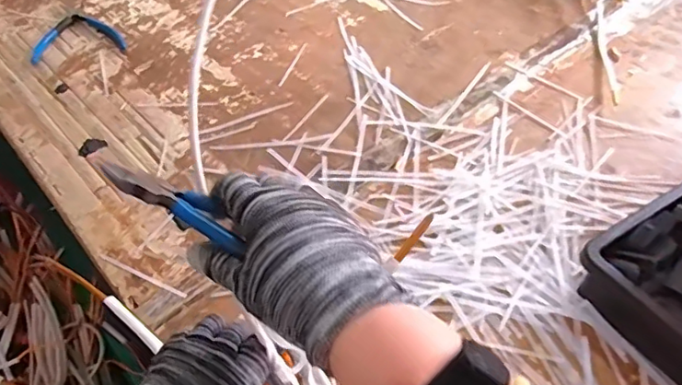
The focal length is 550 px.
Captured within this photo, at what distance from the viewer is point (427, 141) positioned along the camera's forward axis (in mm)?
639

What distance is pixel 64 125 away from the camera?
2.044ft

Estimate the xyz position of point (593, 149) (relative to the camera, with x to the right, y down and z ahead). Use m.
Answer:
(0.270, -0.048, 0.655)

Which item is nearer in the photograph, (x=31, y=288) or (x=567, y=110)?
(x=567, y=110)

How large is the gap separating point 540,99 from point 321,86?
261 mm

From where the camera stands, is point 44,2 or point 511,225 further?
point 44,2

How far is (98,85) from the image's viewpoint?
670 millimetres

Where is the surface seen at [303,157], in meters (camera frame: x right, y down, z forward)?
(-0.044, -0.040, 0.613)

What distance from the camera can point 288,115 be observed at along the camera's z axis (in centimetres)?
65.6

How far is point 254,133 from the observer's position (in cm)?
62.9

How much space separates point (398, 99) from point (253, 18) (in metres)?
0.269

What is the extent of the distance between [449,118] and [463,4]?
26.2 centimetres

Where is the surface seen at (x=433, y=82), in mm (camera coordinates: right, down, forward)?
(111, -138, 713)

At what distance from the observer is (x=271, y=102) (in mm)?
671

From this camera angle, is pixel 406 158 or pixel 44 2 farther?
pixel 44 2

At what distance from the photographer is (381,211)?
572mm

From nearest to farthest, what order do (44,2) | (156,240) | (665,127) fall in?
1. (156,240)
2. (665,127)
3. (44,2)

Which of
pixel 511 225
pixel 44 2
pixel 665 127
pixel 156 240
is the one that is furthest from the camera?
pixel 44 2

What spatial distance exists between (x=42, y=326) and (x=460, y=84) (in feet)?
2.318

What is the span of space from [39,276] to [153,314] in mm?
493

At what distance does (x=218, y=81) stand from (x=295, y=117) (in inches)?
4.81

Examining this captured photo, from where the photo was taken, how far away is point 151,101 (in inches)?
25.90

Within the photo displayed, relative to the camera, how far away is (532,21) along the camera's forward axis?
82.0 cm
